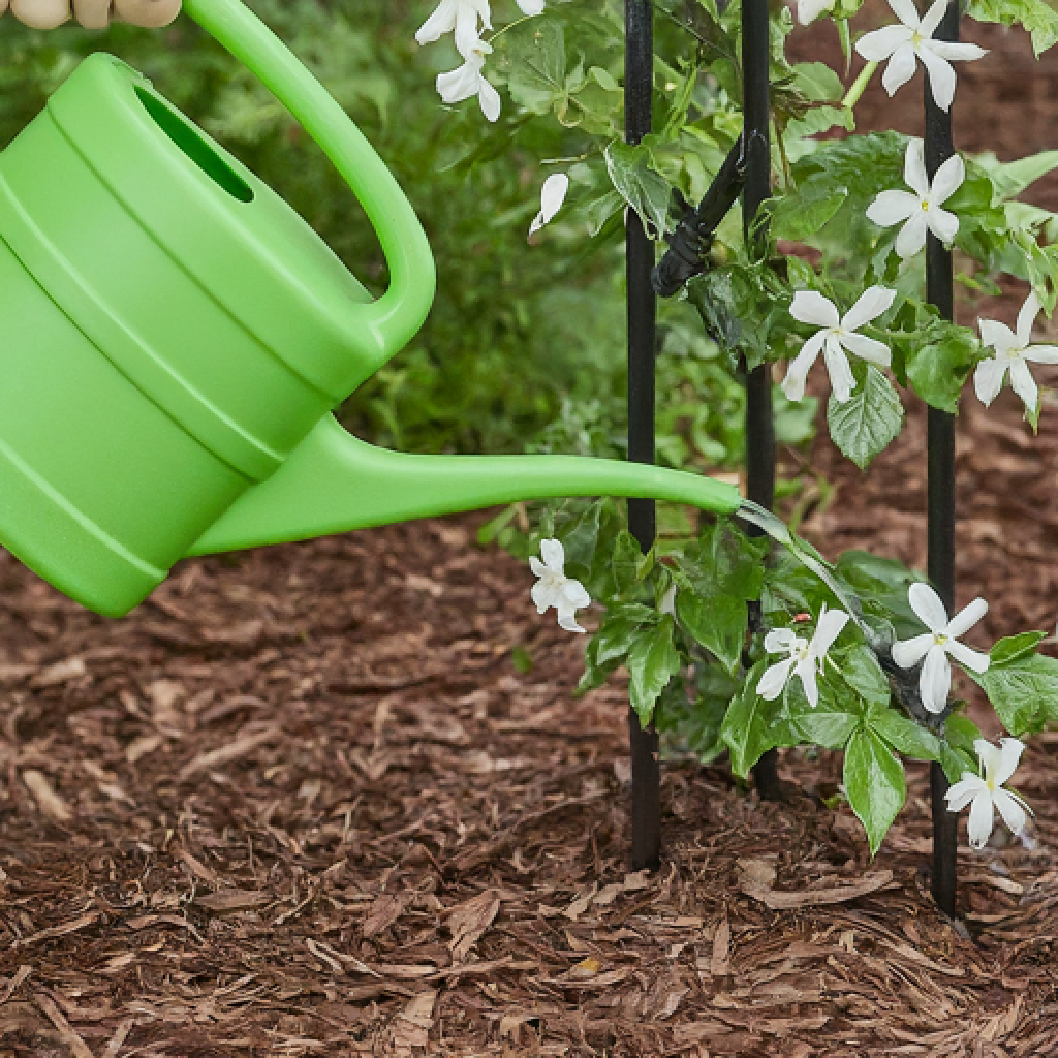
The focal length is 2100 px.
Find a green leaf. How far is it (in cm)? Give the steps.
Location: (873, 784)
Opposite edges: (866, 730), (877, 850)
Span in the image = sqrt((877 - 866)**2 + (850 - 730)**2) = 121 px
Physical span ~ 5.4 cm
Distance from the camera = focal length * physical span / span in the image = 2100 * 5.4 / 121 = 93.7 cm
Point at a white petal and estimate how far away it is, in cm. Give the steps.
Location: (935, 680)
Opposite edges: (932, 711), (937, 647)
Span in the image = sqrt((937 - 932)**2 + (711 - 647)**2) = 64 px
Physical span ~ 2.8 cm
Distance from the camera = focal length * physical span / span in the image = 2100 * 2.8 / 64 = 91.9 cm
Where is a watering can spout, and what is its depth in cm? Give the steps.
Location: (428, 490)
Opposite edges: (205, 532), (730, 486)
Span in the image = sqrt((730 - 205)**2 + (532 - 486)**2) = 527 px
Physical span ~ 23.4 cm
Distance from the camera = focal length * physical span / span in the image = 2100 * 23.4 / 527 = 93.2 cm
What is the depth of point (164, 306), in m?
0.871
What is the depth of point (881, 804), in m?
0.932
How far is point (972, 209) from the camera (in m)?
0.942
